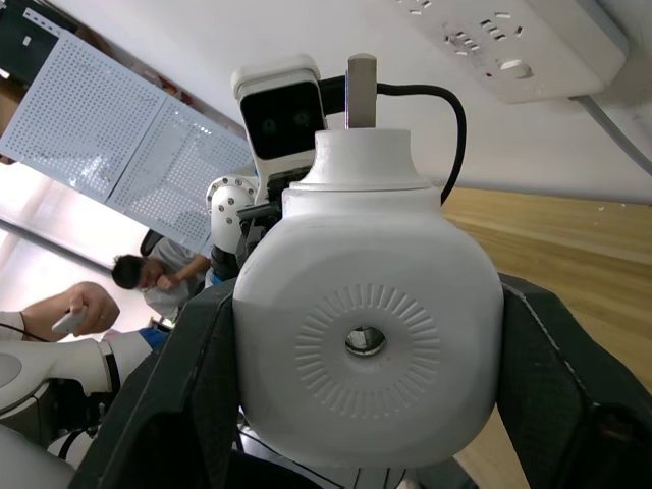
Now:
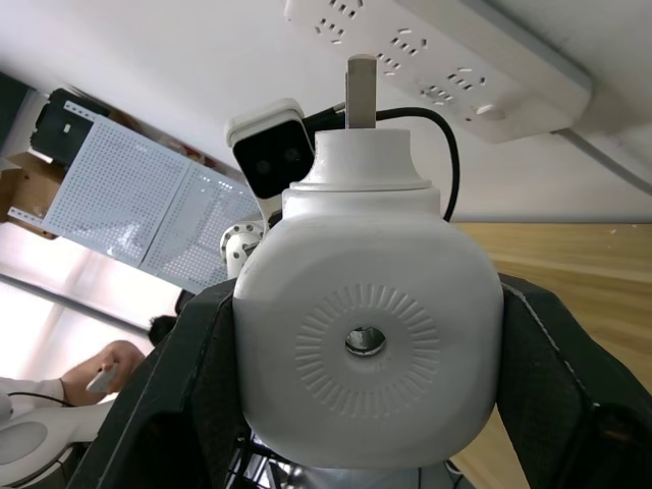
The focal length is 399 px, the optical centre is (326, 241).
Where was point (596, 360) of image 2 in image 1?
on the gripper
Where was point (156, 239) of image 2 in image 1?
[125, 175]
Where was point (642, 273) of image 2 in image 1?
[625, 251]
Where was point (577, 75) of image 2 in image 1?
[617, 37]
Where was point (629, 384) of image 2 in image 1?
on the gripper
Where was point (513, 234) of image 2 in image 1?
[500, 203]
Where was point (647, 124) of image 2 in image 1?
out of view
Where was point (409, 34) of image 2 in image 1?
out of view
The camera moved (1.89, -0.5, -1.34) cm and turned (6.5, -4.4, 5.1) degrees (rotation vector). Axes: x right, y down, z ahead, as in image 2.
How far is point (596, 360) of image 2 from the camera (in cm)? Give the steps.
In image 1: it moves with the camera, so can't triangulate
Depth ≈ 6.2 cm
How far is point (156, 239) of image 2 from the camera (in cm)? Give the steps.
In image 1: (125, 175)
Lens distortion: small
With the camera's turn undone = (125, 175) rotated by (-6.5, 4.4, -5.1) degrees = (161, 238)
Disparity in x = 161 - 156 = 5 px, too small to triangulate
Depth ≈ 146.0 cm
